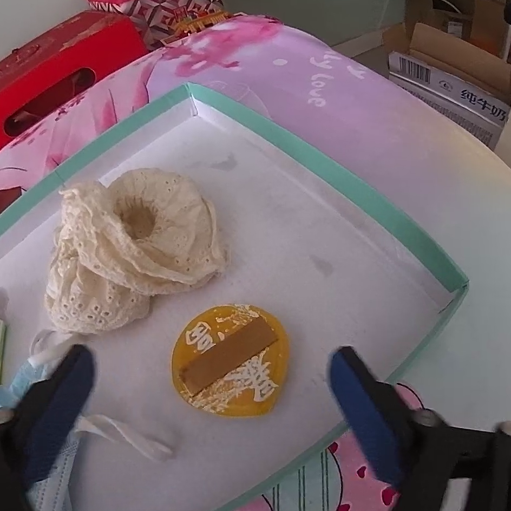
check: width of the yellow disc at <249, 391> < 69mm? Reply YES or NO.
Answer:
YES.
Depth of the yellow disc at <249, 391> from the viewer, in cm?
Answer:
About 12.6cm.
